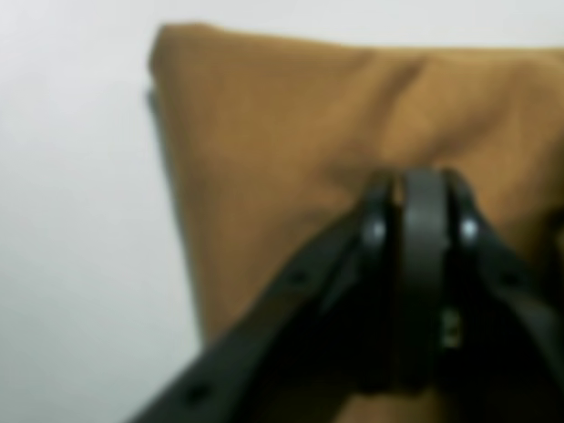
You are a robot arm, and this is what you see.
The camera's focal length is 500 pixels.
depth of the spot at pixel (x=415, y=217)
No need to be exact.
roughly 9 cm
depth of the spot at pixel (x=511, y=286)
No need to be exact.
roughly 8 cm
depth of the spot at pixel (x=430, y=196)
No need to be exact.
roughly 10 cm
